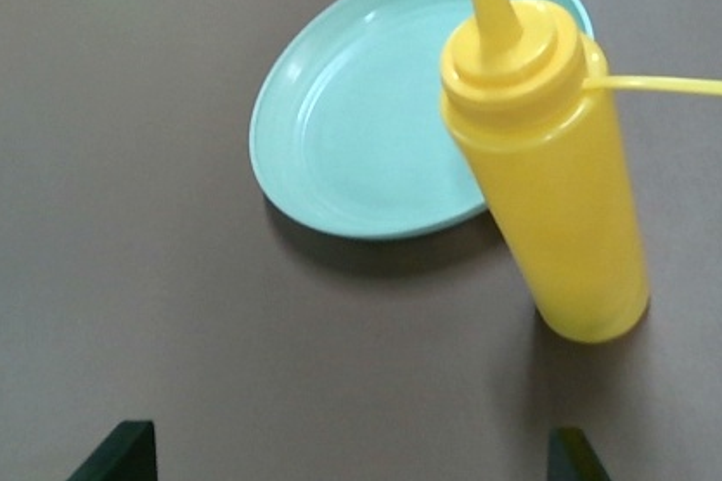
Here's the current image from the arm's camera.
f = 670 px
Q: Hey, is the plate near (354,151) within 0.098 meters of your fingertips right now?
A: No
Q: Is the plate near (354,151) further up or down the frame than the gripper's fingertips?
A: Up
